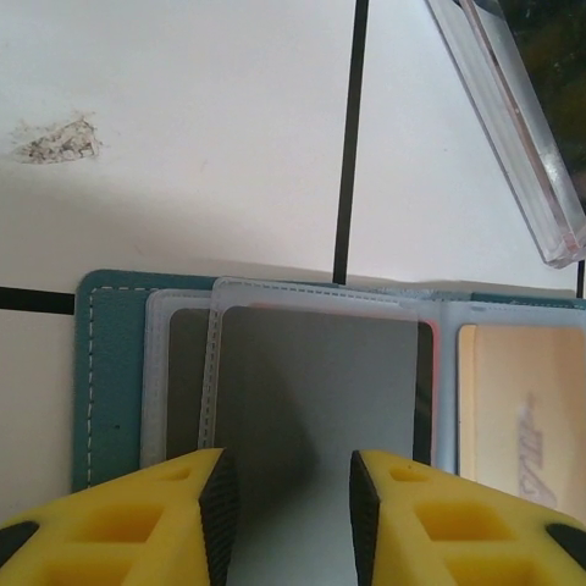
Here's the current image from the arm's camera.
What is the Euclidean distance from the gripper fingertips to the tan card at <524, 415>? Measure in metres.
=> My estimate: 0.076 m.
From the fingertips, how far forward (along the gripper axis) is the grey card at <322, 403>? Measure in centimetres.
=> The grey card at <322, 403>: 1.5 cm.
